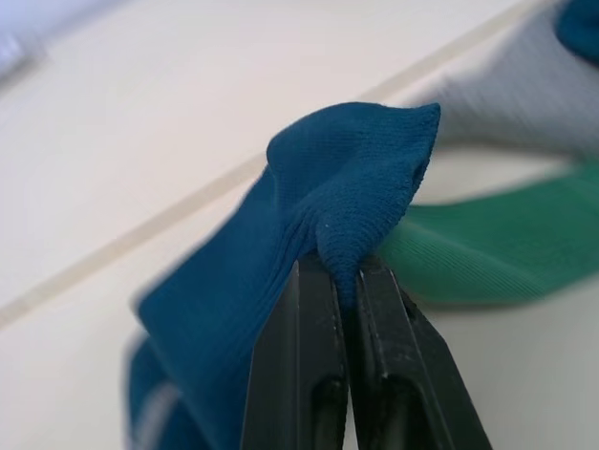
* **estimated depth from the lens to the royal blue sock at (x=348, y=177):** 10.7 cm
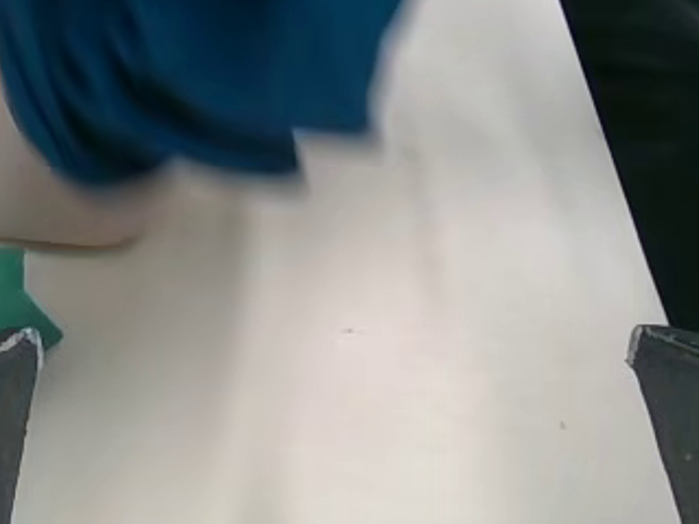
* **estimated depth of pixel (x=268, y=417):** 28.7 cm
